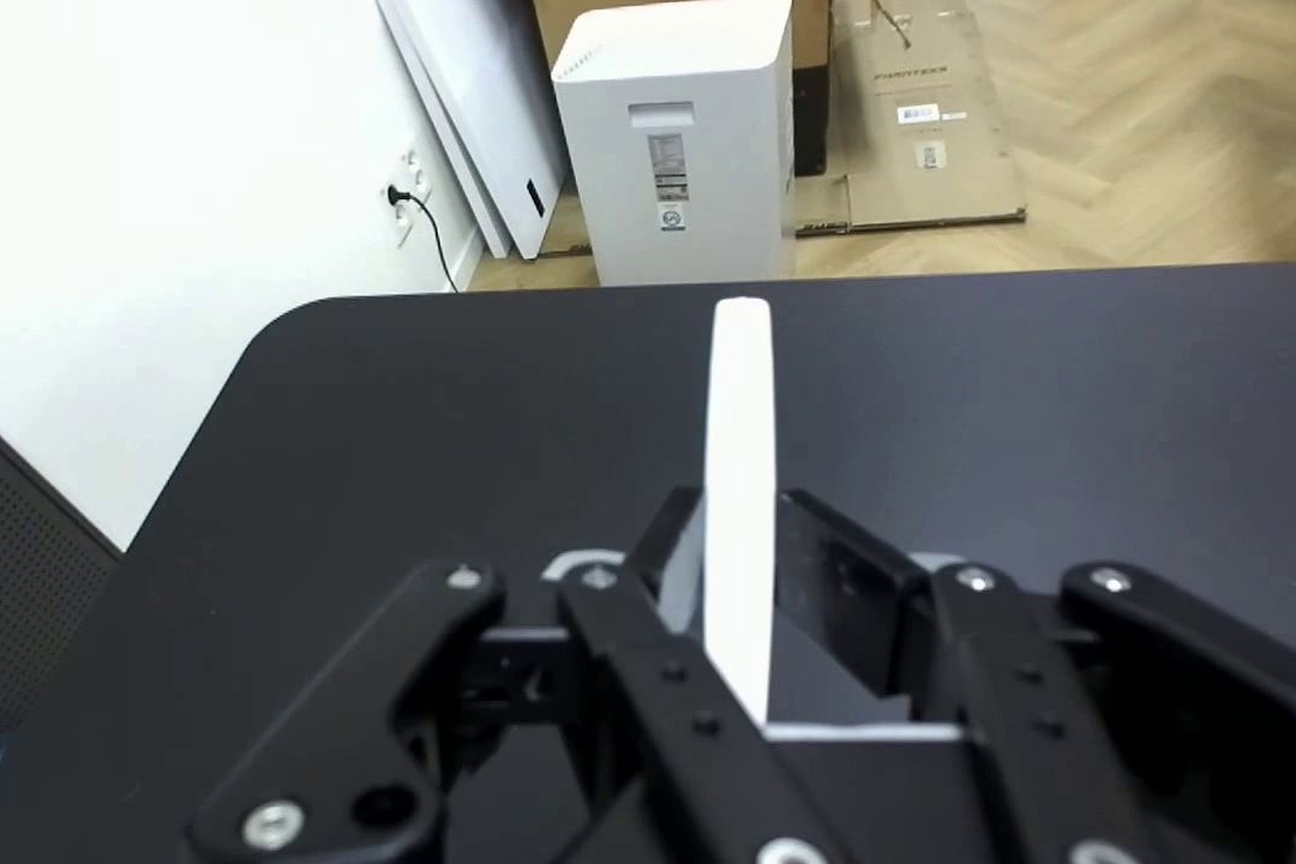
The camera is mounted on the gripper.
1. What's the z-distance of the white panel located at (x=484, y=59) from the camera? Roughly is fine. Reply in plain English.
Roughly 1.79 metres from the viewpoint.
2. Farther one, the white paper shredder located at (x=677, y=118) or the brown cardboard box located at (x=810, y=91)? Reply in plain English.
Probably the brown cardboard box.
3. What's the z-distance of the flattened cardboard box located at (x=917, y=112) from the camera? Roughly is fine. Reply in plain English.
Approximately 2.01 metres.
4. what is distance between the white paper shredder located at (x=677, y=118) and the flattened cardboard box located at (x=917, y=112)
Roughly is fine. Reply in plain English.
~0.92 metres
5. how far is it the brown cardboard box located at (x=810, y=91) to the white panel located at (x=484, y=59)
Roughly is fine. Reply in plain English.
roughly 0.68 metres
